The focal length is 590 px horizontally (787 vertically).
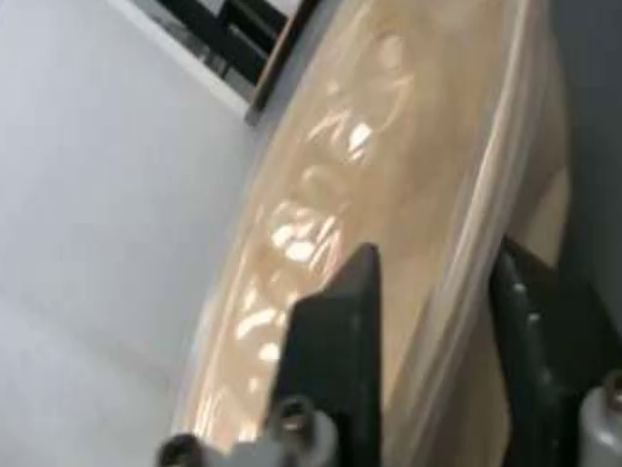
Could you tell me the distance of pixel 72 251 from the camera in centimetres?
42.3

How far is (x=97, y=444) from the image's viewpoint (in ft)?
1.575

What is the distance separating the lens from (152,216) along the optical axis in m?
0.428

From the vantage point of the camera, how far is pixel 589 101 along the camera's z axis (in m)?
0.210

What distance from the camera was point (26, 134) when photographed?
0.405m

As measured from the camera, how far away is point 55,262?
1.394 ft

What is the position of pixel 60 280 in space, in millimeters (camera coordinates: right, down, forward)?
(-171, 25, 430)

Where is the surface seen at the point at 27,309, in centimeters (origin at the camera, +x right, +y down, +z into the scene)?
(-20.4, 4.2, 45.5)

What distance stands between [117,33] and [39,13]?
4.5 centimetres

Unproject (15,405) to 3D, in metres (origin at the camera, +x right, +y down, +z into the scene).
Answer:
(-0.217, 0.096, 0.465)

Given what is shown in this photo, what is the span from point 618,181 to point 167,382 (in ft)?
1.221

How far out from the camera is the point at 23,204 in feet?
1.369

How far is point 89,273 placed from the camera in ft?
1.405

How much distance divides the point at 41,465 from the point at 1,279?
0.112 m

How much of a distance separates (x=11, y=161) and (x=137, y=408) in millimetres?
167

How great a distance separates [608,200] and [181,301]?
326 millimetres

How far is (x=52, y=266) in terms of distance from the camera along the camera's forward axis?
16.78 inches
